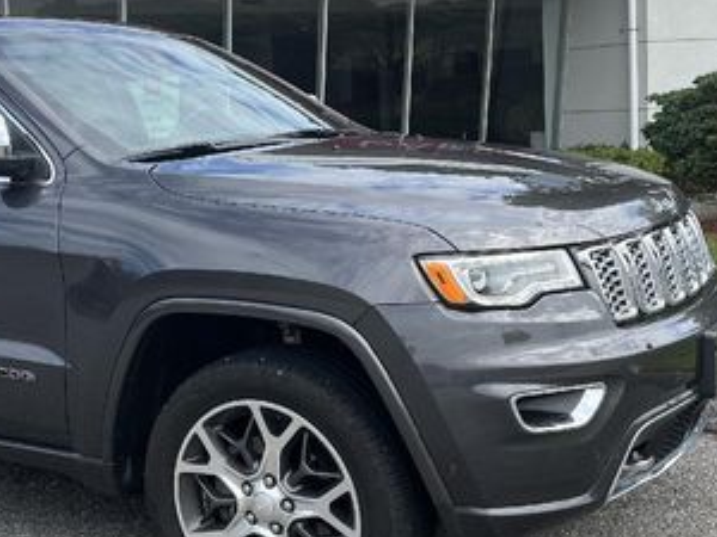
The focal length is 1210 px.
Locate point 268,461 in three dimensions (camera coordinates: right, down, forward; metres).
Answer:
(-0.25, 0.53, 3.33)

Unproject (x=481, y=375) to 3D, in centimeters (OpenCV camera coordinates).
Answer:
(30, 26, 305)

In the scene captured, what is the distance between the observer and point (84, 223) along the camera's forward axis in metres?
3.52

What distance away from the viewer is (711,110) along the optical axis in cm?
1017

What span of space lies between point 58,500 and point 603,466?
2257 mm

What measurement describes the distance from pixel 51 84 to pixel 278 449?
1.50m

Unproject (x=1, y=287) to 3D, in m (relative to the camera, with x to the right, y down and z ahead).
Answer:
(-1.10, 0.06, 3.64)

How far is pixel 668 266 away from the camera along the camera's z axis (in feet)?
11.9

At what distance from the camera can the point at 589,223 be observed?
338cm

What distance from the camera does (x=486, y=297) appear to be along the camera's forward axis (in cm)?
312

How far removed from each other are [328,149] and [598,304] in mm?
1142

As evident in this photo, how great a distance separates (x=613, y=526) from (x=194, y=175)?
194cm

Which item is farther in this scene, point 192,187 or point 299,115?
point 299,115

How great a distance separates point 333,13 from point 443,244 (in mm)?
14450

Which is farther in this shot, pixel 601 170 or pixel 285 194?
pixel 601 170

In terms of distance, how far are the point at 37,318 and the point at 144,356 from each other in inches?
14.9

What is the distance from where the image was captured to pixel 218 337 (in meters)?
3.61

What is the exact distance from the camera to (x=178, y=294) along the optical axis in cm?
333

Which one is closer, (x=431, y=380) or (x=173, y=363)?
(x=431, y=380)

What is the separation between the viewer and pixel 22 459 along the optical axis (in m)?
3.76

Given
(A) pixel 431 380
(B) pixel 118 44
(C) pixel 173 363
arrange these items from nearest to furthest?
(A) pixel 431 380 → (C) pixel 173 363 → (B) pixel 118 44

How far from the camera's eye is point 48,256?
356 cm

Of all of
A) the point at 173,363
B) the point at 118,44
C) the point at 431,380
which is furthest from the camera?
the point at 118,44
